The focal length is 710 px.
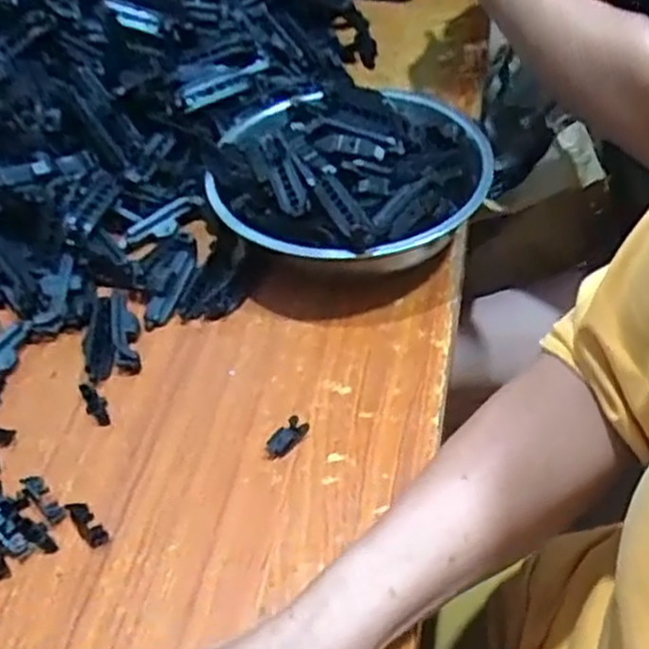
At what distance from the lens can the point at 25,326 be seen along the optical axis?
0.556 meters

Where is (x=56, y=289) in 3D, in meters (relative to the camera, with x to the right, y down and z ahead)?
(-0.185, -0.017, 0.571)

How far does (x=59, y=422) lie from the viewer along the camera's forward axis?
496 millimetres

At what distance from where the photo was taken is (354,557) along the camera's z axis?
11.77 inches

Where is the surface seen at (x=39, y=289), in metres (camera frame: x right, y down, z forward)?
(-0.198, -0.016, 0.574)

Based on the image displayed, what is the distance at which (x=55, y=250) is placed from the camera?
59.4cm

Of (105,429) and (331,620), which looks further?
(105,429)

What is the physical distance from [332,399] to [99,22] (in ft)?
1.319

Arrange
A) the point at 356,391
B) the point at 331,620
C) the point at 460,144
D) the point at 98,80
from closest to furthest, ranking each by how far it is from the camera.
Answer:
the point at 331,620, the point at 356,391, the point at 460,144, the point at 98,80

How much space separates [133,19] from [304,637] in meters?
0.592

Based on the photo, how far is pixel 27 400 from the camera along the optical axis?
0.514 m

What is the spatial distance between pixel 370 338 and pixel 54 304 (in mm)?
229

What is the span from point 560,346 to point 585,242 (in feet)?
1.514

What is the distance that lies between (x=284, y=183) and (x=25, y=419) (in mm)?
230

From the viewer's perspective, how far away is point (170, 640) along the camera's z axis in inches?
14.65

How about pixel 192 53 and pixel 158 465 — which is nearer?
pixel 158 465

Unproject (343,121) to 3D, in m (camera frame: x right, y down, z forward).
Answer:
(0.019, -0.139, 0.559)

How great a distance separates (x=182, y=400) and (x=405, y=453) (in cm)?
15.5

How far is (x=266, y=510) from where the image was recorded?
0.420m

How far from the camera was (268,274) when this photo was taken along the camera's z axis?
562 mm

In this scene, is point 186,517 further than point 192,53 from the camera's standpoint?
No

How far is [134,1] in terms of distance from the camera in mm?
719

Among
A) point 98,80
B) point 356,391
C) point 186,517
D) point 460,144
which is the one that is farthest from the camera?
point 98,80
